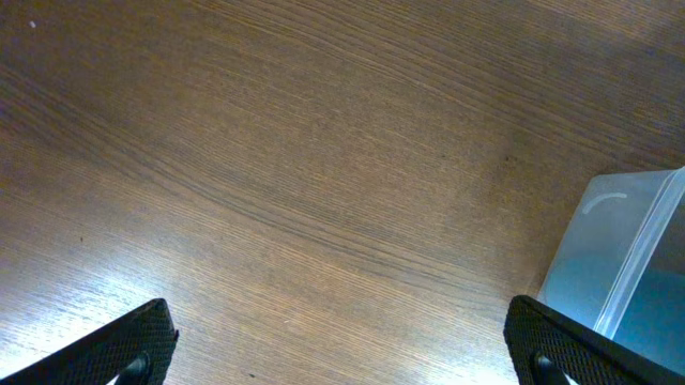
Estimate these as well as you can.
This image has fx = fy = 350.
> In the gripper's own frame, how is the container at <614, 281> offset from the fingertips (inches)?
Move 6.6 in to the right, 2.7 in down and 3.7 in forward.
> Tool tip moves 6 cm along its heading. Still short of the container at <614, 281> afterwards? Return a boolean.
True
